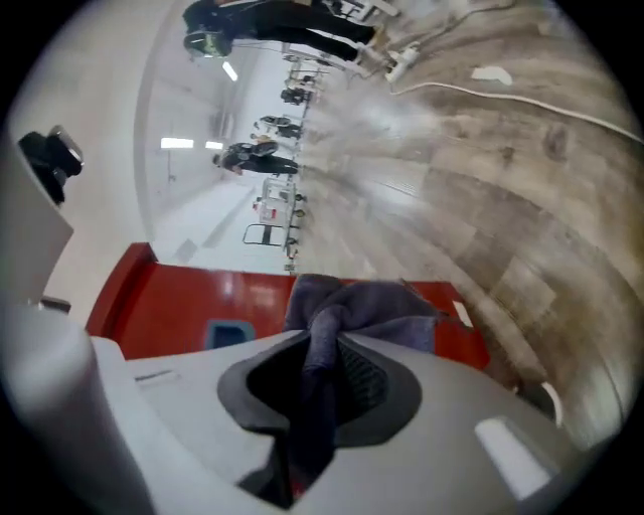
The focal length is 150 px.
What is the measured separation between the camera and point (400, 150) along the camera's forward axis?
1.510 ft

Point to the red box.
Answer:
(192, 297)

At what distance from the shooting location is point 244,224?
10.006 ft

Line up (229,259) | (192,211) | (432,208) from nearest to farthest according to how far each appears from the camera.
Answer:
(432,208) → (229,259) → (192,211)

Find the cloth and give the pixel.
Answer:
(347, 307)

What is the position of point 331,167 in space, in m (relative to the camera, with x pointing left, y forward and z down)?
(-0.074, 1.169, -0.747)

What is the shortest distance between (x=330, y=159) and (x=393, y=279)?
119.7 centimetres

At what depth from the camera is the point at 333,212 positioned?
1.028 metres

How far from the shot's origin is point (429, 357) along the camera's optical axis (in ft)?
0.216

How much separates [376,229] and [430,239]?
0.243 metres

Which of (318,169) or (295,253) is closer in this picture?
(318,169)

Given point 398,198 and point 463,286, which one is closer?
point 463,286

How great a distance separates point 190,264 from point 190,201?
280.1 cm

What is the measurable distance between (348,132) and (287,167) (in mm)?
1941

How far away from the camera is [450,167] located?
0.965 feet

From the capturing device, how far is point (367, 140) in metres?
0.671

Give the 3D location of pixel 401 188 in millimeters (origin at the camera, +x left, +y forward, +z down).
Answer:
(-273, 464, -233)

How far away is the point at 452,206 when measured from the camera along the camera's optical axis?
0.299 m

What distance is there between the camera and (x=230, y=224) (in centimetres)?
290.3
